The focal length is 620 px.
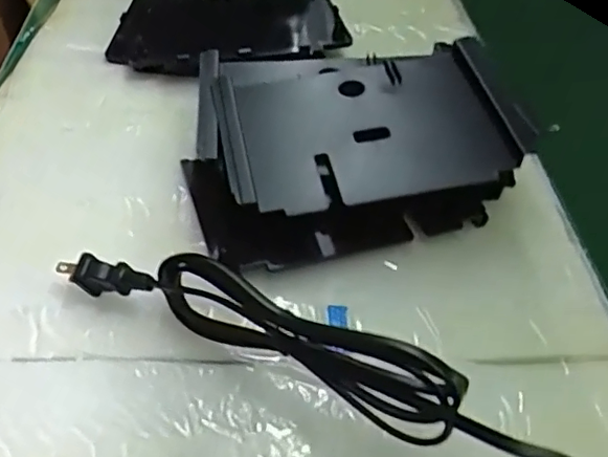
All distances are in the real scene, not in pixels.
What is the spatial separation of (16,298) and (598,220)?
0.677 meters

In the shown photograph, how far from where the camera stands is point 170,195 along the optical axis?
0.417 m

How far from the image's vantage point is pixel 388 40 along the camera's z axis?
23.32 inches

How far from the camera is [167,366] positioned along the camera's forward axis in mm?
333

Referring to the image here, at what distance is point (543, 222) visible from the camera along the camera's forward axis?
0.411m

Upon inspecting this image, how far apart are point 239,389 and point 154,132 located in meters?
0.220

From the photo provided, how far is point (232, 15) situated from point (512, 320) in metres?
0.409

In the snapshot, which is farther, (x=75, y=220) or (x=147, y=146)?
(x=147, y=146)

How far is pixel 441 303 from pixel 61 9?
47.7 cm

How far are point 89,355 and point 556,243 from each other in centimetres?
29.2

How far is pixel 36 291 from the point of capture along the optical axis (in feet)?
1.184

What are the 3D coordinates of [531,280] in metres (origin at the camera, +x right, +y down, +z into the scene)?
(0.144, 0.033, 0.395)

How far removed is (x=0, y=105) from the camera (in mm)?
489

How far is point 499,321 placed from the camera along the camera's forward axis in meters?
0.367

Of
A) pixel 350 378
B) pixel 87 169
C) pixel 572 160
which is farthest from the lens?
pixel 572 160

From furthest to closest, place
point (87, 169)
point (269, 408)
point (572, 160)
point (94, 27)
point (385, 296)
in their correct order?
point (572, 160), point (94, 27), point (87, 169), point (385, 296), point (269, 408)

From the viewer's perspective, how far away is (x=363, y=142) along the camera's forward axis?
40.1 centimetres

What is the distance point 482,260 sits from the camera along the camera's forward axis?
409mm

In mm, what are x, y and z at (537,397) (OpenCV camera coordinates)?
(125, 90, 334)

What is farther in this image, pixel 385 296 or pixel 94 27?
pixel 94 27

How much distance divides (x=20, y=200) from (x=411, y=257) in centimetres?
26.6

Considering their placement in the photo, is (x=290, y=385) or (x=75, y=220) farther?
(x=75, y=220)

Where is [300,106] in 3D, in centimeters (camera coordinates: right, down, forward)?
(-0.2, -8.5, 43.6)
